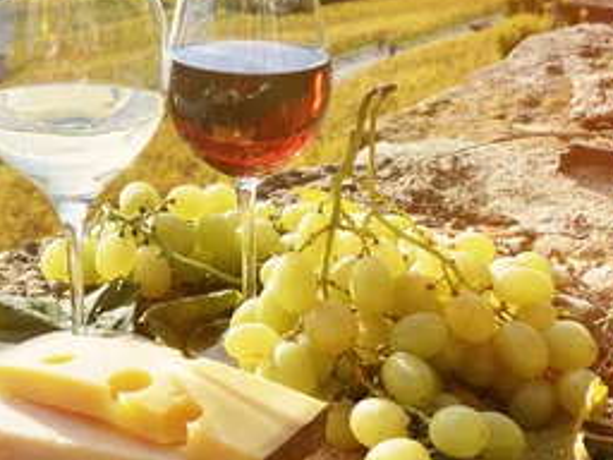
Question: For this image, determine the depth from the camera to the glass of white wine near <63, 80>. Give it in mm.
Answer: 664 millimeters.

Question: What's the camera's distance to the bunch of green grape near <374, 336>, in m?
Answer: 0.662 meters from the camera.

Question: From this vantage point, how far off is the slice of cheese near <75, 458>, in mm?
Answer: 600 millimeters or so.

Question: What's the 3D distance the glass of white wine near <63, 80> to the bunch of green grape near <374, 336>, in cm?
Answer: ~16.4 centimeters

